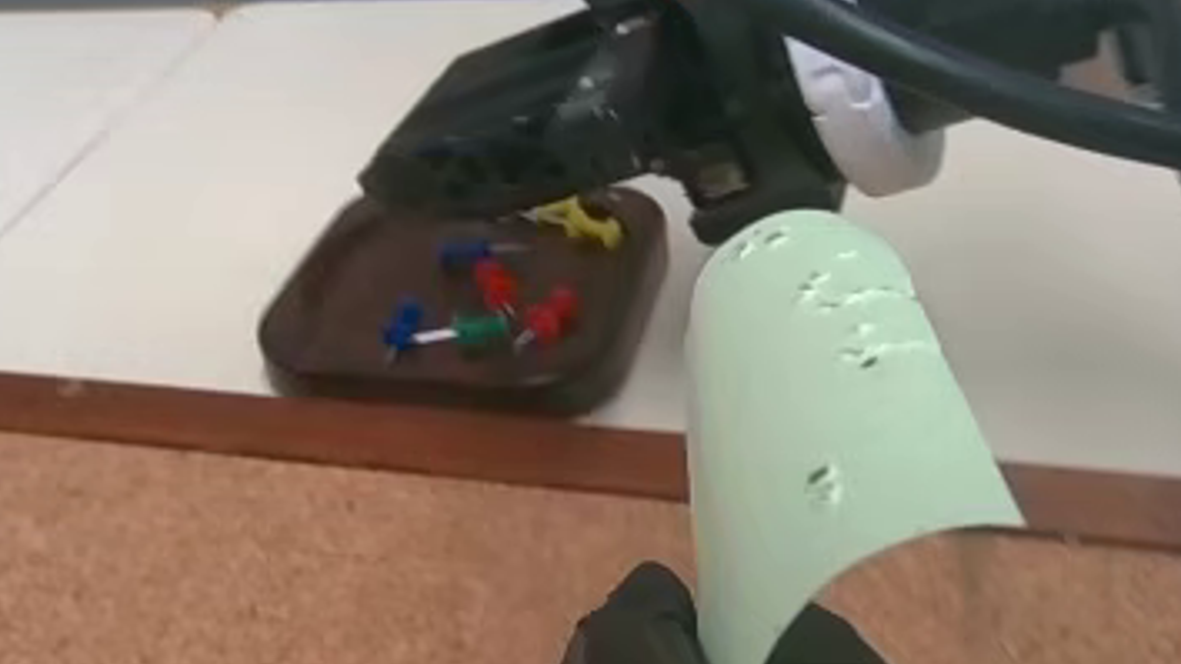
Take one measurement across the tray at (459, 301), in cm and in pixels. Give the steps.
Actual span ≈ 9.4 cm
Endpoints: (271, 301), (655, 301)
Apparent span = 655 - 271 = 384 px
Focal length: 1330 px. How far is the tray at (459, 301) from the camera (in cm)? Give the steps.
Depth = focal length * actual span / apparent span = 1330 * 9.4 / 384 = 32.6 cm
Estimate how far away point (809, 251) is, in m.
0.116
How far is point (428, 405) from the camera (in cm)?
29.3
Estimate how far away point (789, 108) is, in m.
0.227
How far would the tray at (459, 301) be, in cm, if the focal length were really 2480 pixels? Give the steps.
Depth = focal length * actual span / apparent span = 2480 * 9.4 / 384 = 60.7 cm
